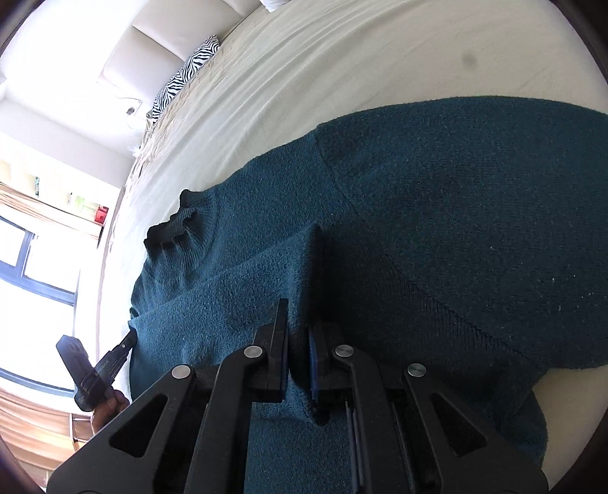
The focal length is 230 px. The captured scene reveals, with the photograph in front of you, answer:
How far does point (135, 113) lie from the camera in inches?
46.18

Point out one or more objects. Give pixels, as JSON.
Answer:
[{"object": "sweater", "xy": [418, 209]}]

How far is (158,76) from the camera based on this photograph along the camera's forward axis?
993 mm

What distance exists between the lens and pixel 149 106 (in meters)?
1.001

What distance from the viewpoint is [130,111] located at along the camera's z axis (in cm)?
122.1

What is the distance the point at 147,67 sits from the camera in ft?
2.974

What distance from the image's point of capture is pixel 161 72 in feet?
3.194

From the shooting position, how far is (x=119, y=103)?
1075 millimetres
